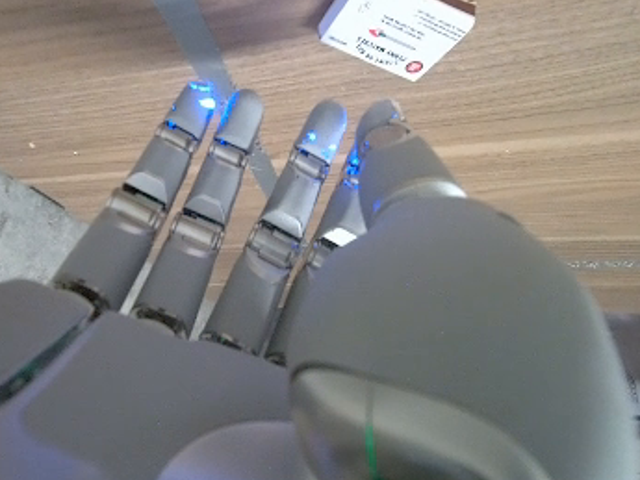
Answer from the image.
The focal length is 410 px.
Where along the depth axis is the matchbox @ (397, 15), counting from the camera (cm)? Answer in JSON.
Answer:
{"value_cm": 18.0}
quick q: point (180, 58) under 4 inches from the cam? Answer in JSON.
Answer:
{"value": false}
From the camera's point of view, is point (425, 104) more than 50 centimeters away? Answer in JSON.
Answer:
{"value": false}
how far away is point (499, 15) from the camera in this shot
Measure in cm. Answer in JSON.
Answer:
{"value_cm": 19.4}
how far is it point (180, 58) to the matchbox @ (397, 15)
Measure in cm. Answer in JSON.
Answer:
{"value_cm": 10.8}
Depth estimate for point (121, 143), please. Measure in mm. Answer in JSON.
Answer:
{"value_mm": 277}
